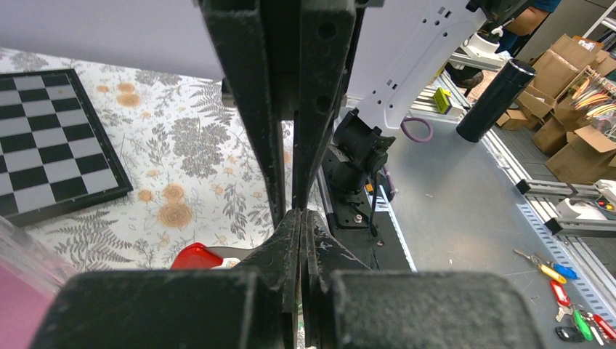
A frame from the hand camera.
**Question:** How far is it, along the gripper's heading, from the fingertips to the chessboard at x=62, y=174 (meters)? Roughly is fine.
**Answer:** 0.19 m

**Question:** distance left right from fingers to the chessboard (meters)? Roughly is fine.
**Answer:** 0.33 m left

